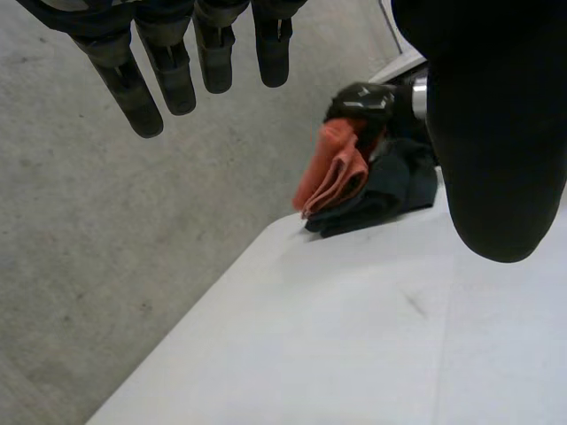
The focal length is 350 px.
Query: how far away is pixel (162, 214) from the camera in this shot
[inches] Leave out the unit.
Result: 29.7
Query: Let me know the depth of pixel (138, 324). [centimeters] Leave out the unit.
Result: 65.9
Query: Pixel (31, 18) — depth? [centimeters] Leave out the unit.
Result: 64.7
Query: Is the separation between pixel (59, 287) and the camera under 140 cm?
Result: Yep.
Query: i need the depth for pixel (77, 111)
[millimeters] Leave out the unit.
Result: 668
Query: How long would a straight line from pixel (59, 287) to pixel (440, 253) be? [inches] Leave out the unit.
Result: 23.5
